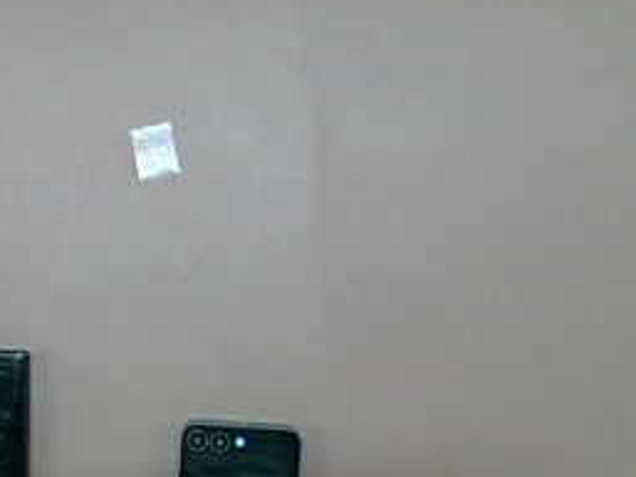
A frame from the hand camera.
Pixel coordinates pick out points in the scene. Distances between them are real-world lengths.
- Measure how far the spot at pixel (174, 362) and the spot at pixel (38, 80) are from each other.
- The distance separating the spot at pixel (174, 362) and the spot at pixel (38, 80) is roughly 18 centimeters.
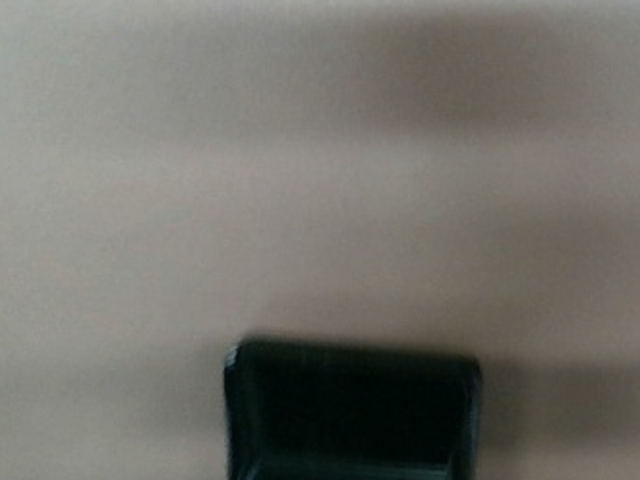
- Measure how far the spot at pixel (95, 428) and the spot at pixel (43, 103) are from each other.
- The distance separating the spot at pixel (95, 428) and the spot at pixel (43, 103) is roughly 10 centimeters.
